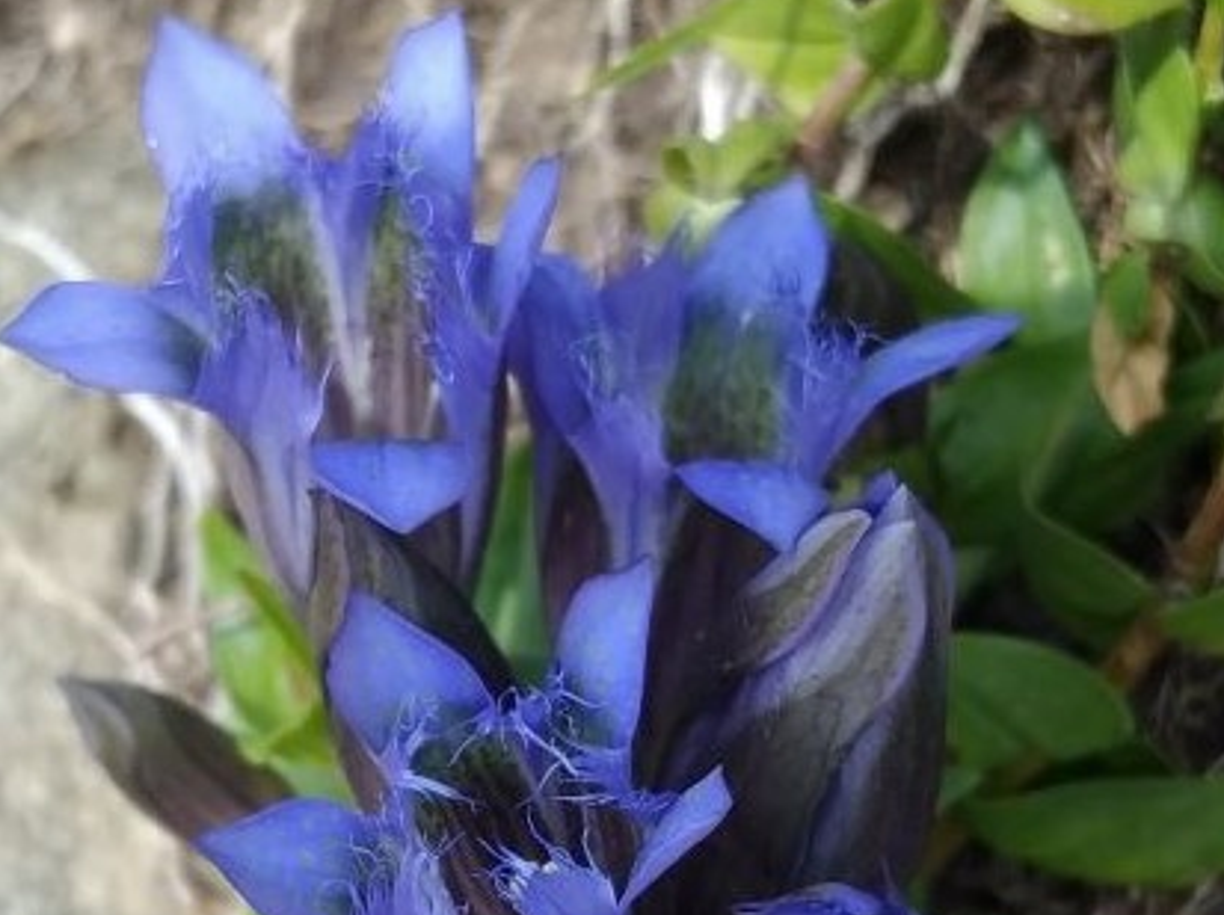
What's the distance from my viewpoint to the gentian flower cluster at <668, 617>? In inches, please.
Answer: Roughly 10.9in
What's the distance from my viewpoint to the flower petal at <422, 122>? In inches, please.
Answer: Roughly 11.0in
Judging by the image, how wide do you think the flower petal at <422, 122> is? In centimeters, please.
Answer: Roughly 0.8cm
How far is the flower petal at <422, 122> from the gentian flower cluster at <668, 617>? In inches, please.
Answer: Roughly 1.6in
